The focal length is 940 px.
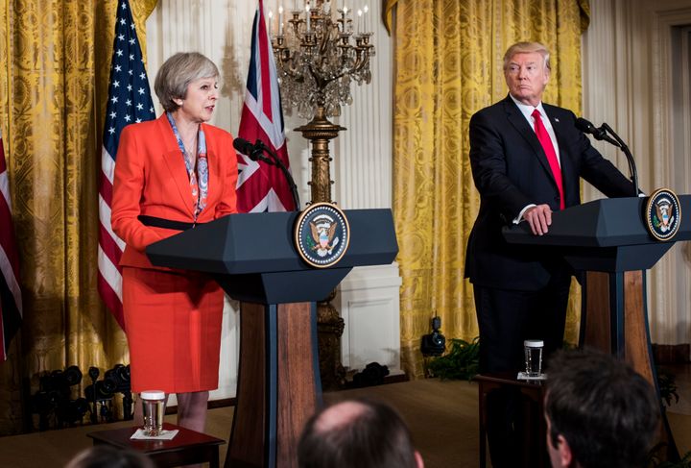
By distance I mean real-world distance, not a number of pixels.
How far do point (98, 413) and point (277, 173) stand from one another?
1886 mm

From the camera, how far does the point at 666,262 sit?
319 inches

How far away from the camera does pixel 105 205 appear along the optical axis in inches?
217

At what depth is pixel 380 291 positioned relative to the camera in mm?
6949

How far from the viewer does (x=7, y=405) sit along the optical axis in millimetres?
5453

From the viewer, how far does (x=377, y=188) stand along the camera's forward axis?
7059 millimetres

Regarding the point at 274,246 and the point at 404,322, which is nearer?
the point at 274,246

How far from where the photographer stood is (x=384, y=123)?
7.12 m

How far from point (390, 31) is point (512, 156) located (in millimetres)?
3209

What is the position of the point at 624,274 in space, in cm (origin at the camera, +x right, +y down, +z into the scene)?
(113, 16, 382)

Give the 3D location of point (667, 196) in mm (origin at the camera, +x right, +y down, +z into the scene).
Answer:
(1275, -148, 3740)

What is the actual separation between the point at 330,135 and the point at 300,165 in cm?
50

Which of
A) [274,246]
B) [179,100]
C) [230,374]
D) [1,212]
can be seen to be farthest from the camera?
[230,374]

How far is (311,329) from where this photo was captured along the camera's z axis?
3.19 metres

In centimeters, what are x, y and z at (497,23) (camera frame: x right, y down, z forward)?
(122, -169, 760)

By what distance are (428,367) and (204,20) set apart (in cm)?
305

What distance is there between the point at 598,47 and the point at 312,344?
19.4 ft

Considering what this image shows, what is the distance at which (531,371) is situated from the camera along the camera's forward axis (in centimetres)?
398

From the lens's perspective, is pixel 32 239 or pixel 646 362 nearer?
pixel 646 362

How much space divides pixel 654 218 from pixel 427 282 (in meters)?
3.71

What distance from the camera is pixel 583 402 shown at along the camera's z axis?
170 cm

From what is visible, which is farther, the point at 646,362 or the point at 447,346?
the point at 447,346

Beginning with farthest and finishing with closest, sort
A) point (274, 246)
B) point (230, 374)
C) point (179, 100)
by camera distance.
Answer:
point (230, 374) → point (179, 100) → point (274, 246)
